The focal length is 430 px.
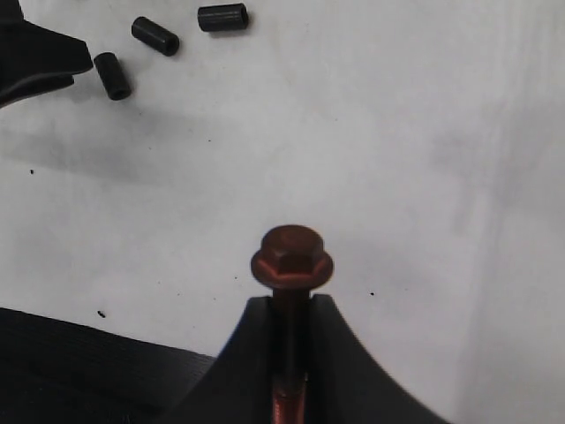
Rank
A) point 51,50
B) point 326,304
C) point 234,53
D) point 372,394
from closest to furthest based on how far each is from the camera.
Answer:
1. point 372,394
2. point 326,304
3. point 51,50
4. point 234,53

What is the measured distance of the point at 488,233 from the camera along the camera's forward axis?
284 mm

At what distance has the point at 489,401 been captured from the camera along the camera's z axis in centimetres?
28.1

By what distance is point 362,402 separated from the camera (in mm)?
71

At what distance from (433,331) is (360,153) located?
5.07 inches

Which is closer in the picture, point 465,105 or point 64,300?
point 465,105

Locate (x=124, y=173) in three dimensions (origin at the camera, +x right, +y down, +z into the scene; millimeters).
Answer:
(-131, -16, 354)

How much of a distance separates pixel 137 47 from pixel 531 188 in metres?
0.306

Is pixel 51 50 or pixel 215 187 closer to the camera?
pixel 51 50

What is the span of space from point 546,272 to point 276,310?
0.238 meters

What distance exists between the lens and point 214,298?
0.332 m

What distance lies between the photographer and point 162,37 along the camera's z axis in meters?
0.329

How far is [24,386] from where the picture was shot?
372 millimetres

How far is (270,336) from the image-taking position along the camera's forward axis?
0.095 m

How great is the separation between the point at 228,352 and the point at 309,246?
0.090ft

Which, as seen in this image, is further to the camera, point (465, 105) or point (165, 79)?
point (165, 79)

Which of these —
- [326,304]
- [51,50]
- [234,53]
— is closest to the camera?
[326,304]

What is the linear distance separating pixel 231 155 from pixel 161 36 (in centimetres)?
10.2

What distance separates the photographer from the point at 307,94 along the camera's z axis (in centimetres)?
31.7

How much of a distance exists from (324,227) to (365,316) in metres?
0.067

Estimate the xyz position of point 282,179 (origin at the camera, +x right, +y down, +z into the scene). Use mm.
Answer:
(-3, -10, 321)

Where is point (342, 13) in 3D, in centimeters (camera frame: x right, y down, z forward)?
(4.0, -12.8, 31.2)

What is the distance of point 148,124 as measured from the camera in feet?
1.147
